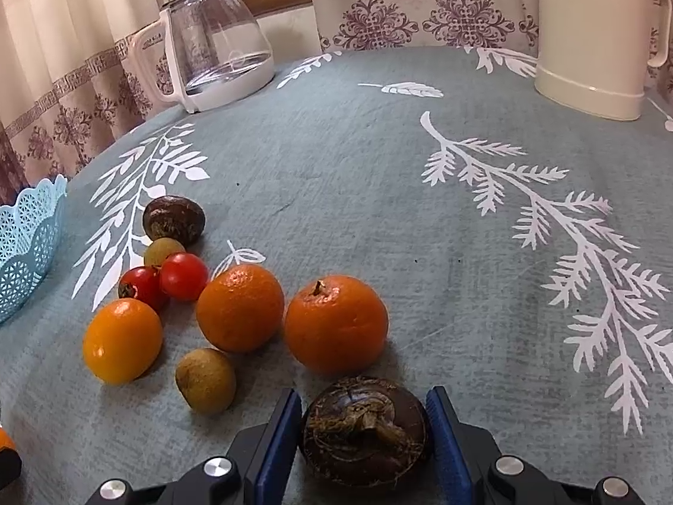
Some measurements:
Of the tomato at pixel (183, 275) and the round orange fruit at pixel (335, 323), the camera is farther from the tomato.
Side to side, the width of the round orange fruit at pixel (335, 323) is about 3.8 cm.
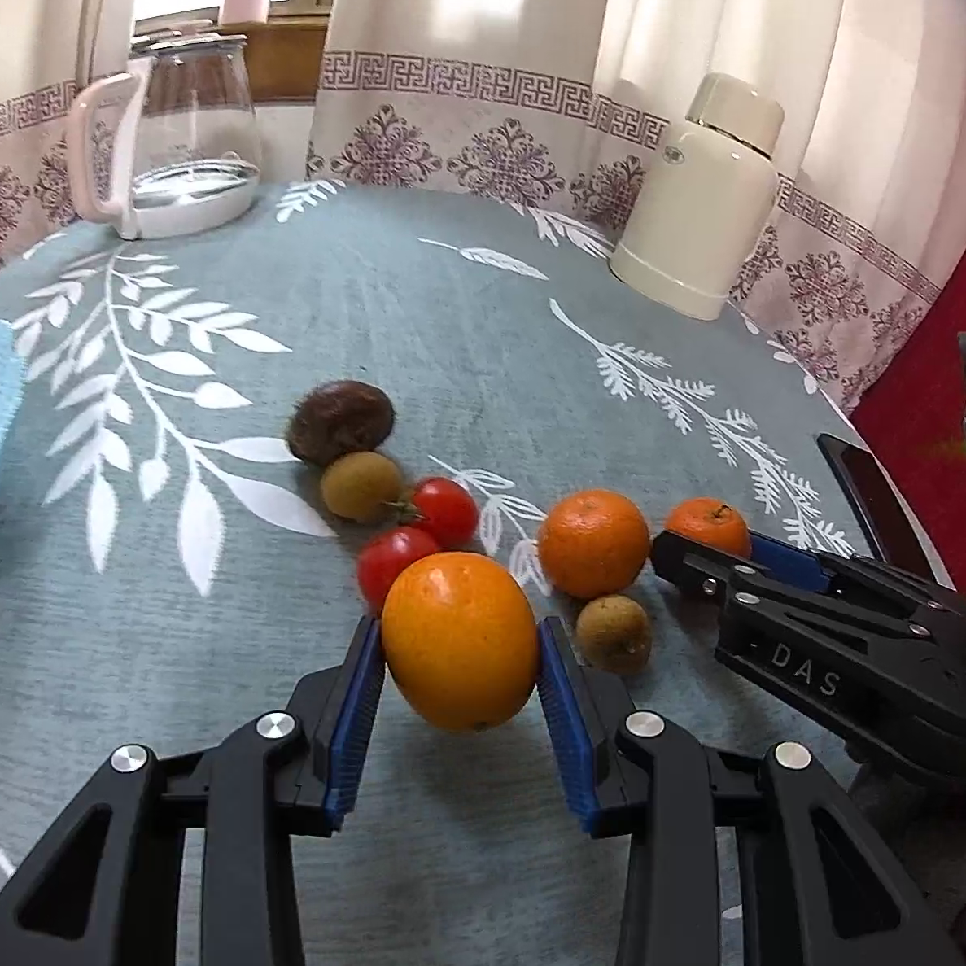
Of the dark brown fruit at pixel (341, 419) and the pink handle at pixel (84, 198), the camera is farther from the pink handle.
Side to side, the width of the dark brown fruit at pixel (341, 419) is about 2.7 cm.
